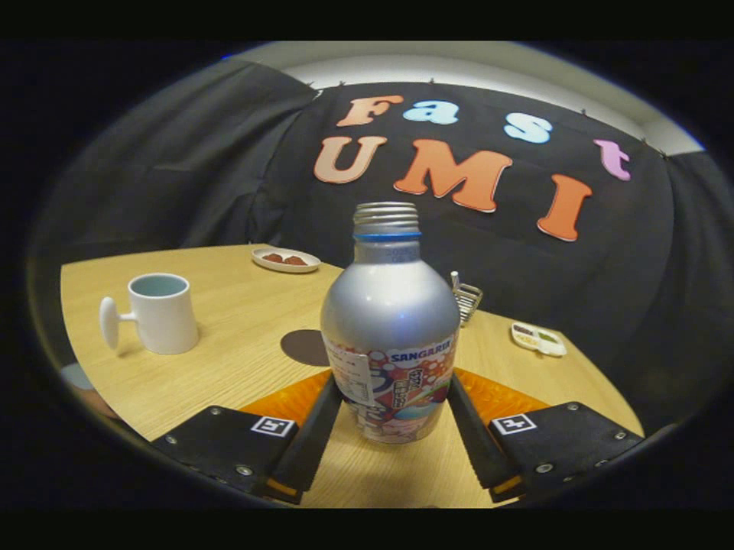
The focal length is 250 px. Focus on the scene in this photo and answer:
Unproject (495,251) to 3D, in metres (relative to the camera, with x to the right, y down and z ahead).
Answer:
(0.425, -0.093, 0.751)

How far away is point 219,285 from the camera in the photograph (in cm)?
45.2

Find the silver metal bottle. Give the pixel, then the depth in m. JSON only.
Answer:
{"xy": [389, 321], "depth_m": 0.091}

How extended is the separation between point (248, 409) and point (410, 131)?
971 millimetres

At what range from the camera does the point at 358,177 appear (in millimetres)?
873

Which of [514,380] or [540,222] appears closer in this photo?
[514,380]

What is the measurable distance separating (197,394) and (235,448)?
195 millimetres

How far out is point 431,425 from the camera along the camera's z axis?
0.409ft

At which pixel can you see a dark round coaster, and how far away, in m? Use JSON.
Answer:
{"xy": [302, 347], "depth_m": 0.337}

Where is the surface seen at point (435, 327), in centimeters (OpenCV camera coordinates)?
(2.7, 2.4, 9.4)

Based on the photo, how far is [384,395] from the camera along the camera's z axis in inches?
4.03

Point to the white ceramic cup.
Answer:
(161, 313)

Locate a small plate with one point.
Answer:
(285,260)

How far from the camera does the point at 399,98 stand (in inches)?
29.02

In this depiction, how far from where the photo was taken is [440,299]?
100 millimetres

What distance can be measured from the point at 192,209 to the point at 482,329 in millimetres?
1083

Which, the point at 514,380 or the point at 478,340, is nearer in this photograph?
the point at 514,380

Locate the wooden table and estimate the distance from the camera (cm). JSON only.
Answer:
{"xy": [233, 359], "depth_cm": 25.9}

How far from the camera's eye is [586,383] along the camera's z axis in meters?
0.330

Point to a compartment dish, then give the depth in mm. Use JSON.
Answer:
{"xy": [538, 338], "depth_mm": 524}

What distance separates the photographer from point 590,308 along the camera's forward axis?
0.632m

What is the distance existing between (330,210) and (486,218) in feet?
1.885

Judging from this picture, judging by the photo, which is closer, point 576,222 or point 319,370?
point 319,370
